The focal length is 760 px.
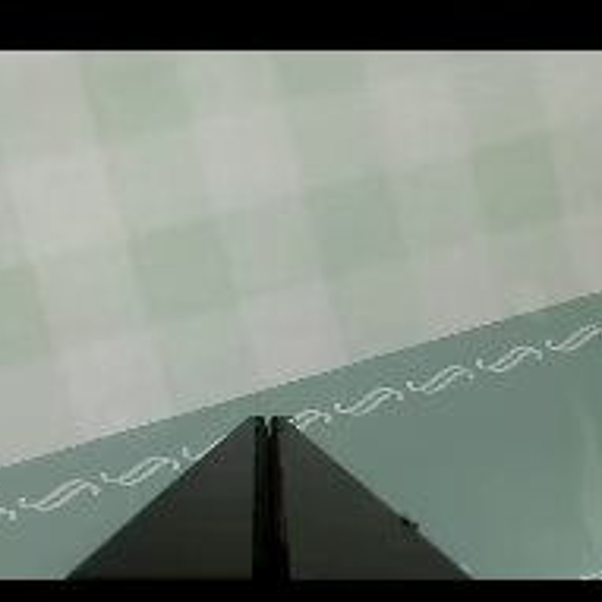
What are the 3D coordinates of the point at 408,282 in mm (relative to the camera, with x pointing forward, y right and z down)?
(341, 48, -8)

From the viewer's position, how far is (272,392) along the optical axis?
33.0cm

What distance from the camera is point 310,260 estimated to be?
332mm

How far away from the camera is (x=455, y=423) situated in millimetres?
348

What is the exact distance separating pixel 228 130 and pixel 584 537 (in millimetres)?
252

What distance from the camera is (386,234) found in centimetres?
33.8

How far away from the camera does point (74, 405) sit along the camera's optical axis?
31.3 centimetres

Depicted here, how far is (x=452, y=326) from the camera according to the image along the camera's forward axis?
346 mm

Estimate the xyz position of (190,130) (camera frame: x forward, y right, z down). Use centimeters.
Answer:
(31.9, -4.6, -7.1)

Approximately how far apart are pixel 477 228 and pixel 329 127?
0.081 m

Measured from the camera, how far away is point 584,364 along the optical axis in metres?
0.360

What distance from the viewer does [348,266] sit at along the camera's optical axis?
33.5 cm

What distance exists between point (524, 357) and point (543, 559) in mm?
97

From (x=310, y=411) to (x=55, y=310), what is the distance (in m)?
0.117

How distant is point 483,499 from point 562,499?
40mm

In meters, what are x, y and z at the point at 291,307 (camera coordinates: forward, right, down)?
(0.331, -0.004, 0.003)

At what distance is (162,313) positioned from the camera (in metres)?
0.319

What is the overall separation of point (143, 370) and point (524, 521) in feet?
0.627
